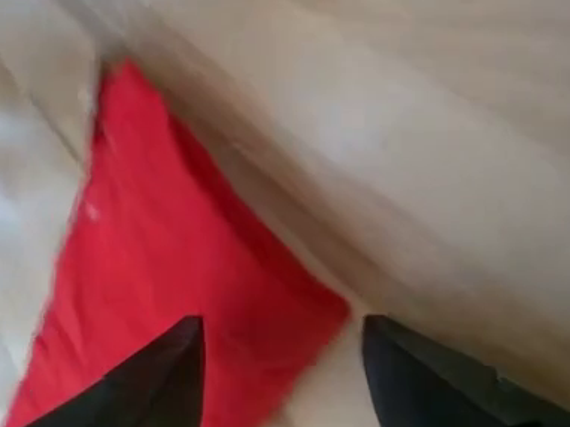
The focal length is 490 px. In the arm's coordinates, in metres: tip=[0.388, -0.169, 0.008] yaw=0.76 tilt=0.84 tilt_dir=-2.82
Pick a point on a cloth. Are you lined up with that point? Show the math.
Cloth: pixel (173, 254)
Spot straight below the gripper: (315, 336)
Gap right in the image ≈ -0.052 m
Gap up in the image ≈ 0.019 m
Image right, in the arm's axes = (cos(yaw), sin(yaw)) = (cos(0.76), sin(0.76)) = (0.725, 0.689)
Image up, in the arm's axes = (-sin(yaw), cos(yaw)) = (-0.689, 0.725)
Move = gap right · image right + gap up · image up = -0.052 · (0.725, 0.689) + 0.019 · (-0.689, 0.725) = (-0.051, -0.022) m
Goal = tip + move = (0.388, -0.169) + (-0.051, -0.022) = (0.337, -0.191) m
Distance to move = √((-0.051)² + (-0.022)²) = 0.056 m
Lined up (within 0.02 m)? 0.056 ≥ 0.02, so no
